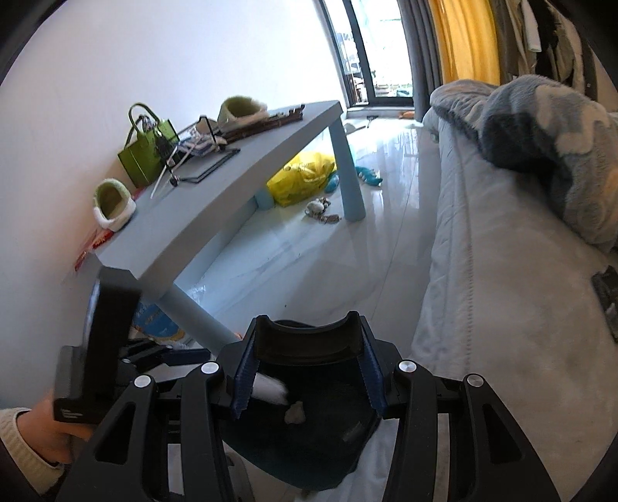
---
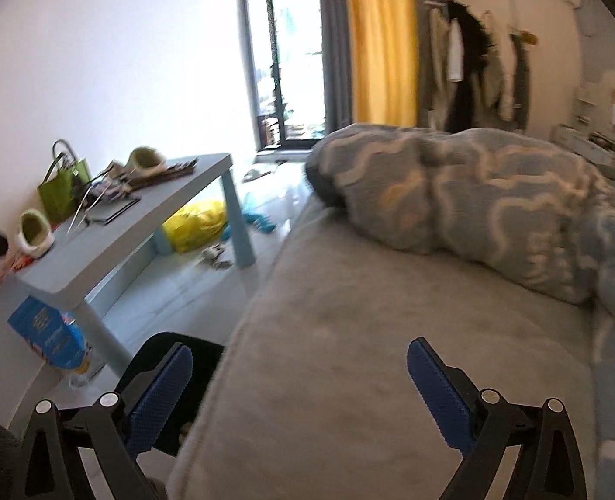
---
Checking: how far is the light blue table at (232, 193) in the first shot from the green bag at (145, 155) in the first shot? around 44 centimetres
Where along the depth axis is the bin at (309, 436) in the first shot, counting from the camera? around 43 centimetres
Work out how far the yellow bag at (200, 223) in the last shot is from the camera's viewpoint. around 119 centimetres
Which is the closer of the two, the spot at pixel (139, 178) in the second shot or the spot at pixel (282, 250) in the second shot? the spot at pixel (282, 250) in the second shot
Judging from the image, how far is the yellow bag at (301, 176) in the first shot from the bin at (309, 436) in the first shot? around 98 centimetres
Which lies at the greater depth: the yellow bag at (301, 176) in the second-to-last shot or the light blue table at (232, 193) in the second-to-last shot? the yellow bag
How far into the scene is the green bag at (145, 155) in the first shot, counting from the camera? around 52 centimetres
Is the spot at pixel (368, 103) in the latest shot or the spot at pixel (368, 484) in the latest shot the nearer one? the spot at pixel (368, 484) in the latest shot
